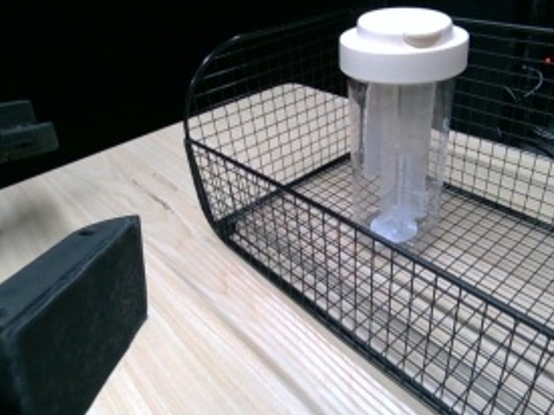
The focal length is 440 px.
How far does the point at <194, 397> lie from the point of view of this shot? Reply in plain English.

Along the camera's viewing axis, the point at <194, 397> is 11.1 in out.

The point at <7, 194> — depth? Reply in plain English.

The distance from the camera to the point at <7, 194> comes out to 21.1 in.

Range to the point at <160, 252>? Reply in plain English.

The range from the camera to the point at <160, 252> is 16.1 in.

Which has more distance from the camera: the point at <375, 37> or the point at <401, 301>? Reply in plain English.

For the point at <401, 301> versus the point at <375, 37>, the deeper object is the point at <401, 301>.

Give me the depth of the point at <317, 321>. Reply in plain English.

The point at <317, 321> appears at a camera distance of 12.5 in.

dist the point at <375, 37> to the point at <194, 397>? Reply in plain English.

The actual distance between the point at <375, 37> and the point at <194, 397> is close to 9.9 in.

